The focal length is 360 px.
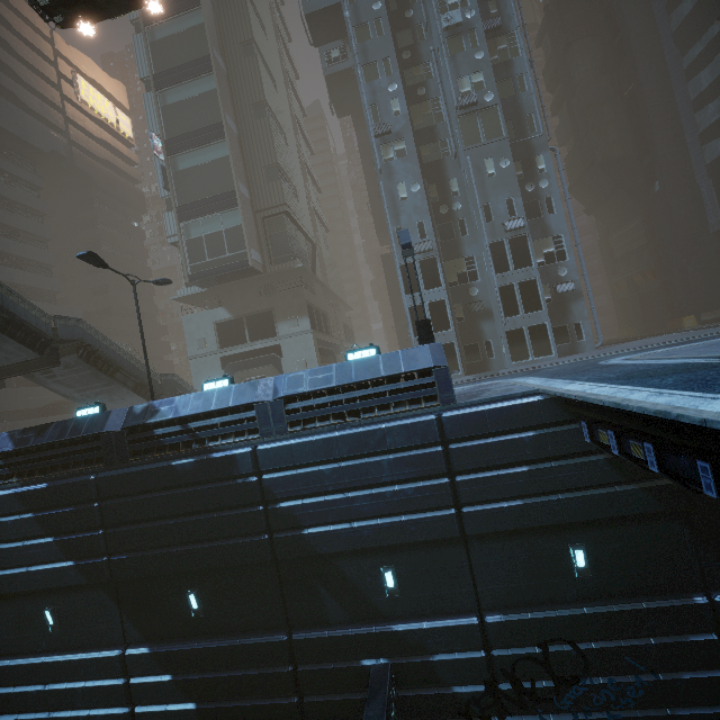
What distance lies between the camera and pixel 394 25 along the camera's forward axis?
27.0m

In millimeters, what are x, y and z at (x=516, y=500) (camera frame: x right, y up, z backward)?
(4533, -4046, -10398)

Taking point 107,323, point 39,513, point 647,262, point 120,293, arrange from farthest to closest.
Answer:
point 120,293
point 107,323
point 647,262
point 39,513

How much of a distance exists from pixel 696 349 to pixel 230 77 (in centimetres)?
4082

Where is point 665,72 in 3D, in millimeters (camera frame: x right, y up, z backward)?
(27084, 25488, -31922)

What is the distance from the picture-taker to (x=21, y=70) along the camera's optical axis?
39625 mm

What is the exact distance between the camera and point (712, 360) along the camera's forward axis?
30.7ft

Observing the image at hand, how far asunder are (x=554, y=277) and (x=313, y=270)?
2333 cm

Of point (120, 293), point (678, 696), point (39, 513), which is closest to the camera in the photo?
point (678, 696)

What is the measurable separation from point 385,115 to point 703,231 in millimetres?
29253

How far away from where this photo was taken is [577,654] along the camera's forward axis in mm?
10000

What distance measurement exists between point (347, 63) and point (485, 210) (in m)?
22.2

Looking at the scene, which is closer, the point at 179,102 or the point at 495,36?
the point at 495,36

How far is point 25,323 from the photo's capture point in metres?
15.4

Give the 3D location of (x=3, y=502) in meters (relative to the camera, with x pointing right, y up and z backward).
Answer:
(-12.92, -5.16, -13.06)

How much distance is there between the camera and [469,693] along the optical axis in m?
10.4

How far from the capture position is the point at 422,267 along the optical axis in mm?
24984

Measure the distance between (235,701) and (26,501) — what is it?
1002 centimetres

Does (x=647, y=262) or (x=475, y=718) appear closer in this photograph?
(x=475, y=718)

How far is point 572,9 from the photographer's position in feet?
118

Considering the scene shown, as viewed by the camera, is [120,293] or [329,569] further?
[120,293]

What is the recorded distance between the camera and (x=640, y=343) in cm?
2200

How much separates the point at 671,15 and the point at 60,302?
73352 mm
